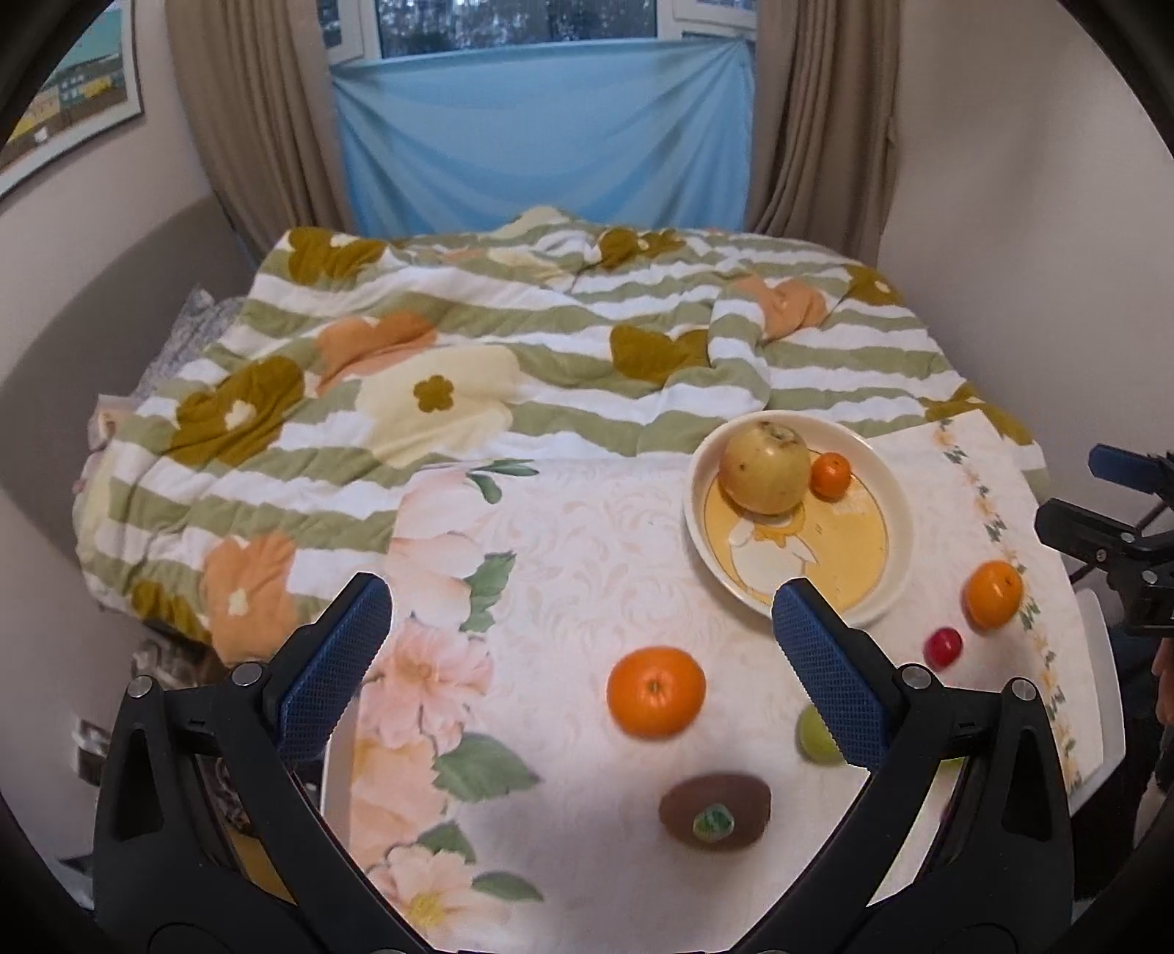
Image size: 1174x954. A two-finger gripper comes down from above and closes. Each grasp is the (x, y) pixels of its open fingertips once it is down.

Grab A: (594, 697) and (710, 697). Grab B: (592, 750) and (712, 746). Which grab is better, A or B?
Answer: A

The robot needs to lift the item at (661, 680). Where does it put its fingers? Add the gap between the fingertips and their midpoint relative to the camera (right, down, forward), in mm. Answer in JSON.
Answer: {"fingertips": [[597, 667], [710, 722]], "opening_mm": 80, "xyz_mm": [42, 153, 247]}

